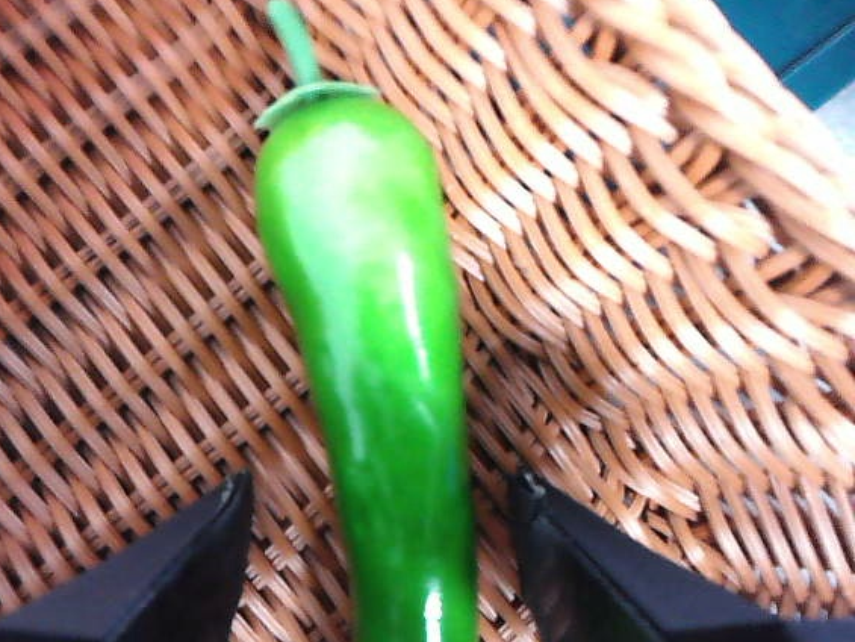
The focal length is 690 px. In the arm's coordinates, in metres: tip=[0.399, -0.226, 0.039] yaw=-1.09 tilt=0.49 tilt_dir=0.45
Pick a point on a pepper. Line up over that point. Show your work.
Pepper: at (371, 397)
Where the gripper would land: (387, 518)
Offset right in the picture ≈ -0.002 m
Offset up in the picture ≈ 0.022 m
Picture right, in the arm's axes = (cos(yaw), sin(yaw)) = (cos(-1.09), sin(-1.09)) = (0.462, -0.887)
Picture up, in the arm's axes = (-sin(yaw), cos(yaw)) = (0.887, 0.462)
Move = offset right · picture right + offset up · picture up = -0.002 · (0.462, -0.887) + 0.022 · (0.887, 0.462) = (0.019, 0.012) m
Target = tip + move = (0.399, -0.226) + (0.019, 0.012) = (0.418, -0.214) m
Length of the move = √(0.019² + 0.012²) = 0.022 m
Lined up to begin with (within 0.02 m)? 0.022 ≥ 0.02, so no
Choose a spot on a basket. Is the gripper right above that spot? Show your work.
Basket: at (114, 291)
Where the gripper would land: (387, 518)
Offset right in the picture ≈ -0.055 m
Offset up in the picture ≈ 0.044 m
Picture right, in the arm's axes = (cos(yaw), sin(yaw)) = (cos(-1.09), sin(-1.09)) = (0.462, -0.887)
Picture up, in the arm's axes = (-sin(yaw), cos(yaw)) = (0.887, 0.462)
Move = offset right · picture right + offset up · picture up = -0.055 · (0.462, -0.887) + 0.044 · (0.887, 0.462) = (0.014, 0.069) m
Target = tip + move = (0.399, -0.226) + (0.014, 0.069) = (0.413, -0.157) m
Length of the move = √(0.014² + 0.069²) = 0.070 m
Lined up (within 0.02 m)? 0.070 ≥ 0.02, so no
